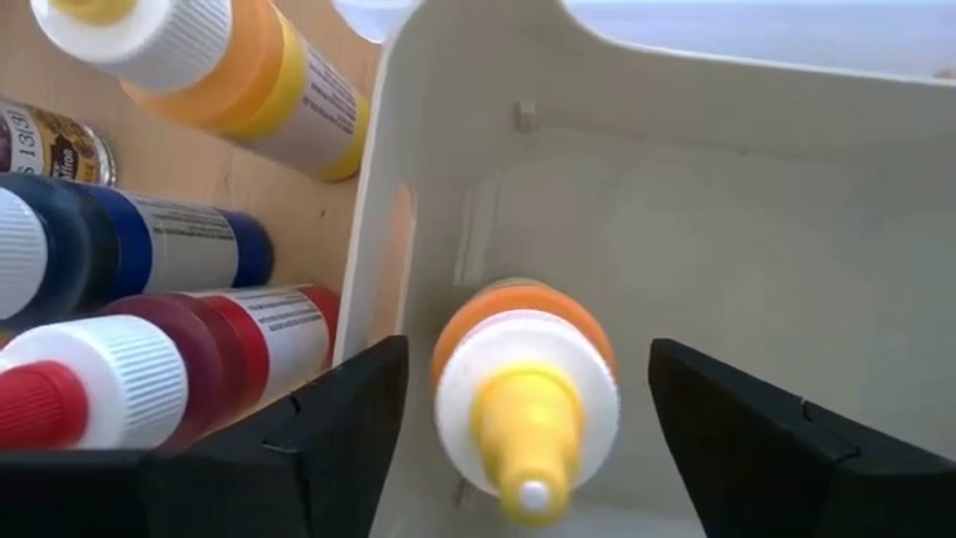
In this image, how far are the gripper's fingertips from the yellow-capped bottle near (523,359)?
It measures 33 mm.
